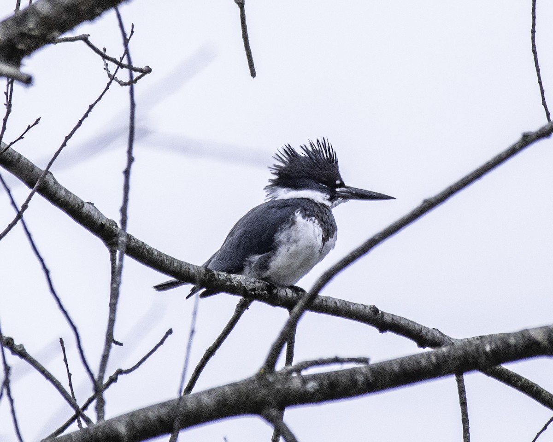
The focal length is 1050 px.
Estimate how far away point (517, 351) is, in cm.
56.7
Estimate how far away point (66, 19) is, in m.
0.52
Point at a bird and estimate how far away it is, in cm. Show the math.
Pixel: (286, 221)
Endpoints: (202, 297), (338, 166)
Apparent size = √((338 − 202)² + (297 − 166)²) = 189 px
Actual size ≈ 18.0 cm
Depth = focal length × actual size / apparent size = 1050 × 18.0 / 189 = 100.0 cm
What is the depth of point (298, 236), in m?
0.96
